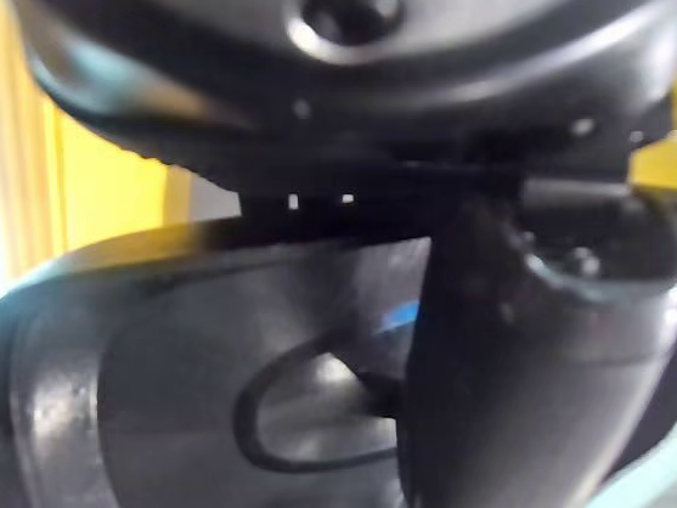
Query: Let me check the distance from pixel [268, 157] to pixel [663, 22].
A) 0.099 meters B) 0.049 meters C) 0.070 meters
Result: B
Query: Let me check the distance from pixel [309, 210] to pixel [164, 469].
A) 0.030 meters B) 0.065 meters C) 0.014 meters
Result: B
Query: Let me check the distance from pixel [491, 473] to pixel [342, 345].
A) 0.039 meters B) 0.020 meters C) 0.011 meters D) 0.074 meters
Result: A
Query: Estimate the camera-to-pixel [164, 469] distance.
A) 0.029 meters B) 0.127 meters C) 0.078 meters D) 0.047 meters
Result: C
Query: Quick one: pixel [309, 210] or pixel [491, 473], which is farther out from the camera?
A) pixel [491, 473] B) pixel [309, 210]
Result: B
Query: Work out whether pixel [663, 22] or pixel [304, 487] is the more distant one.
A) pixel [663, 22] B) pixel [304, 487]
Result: B
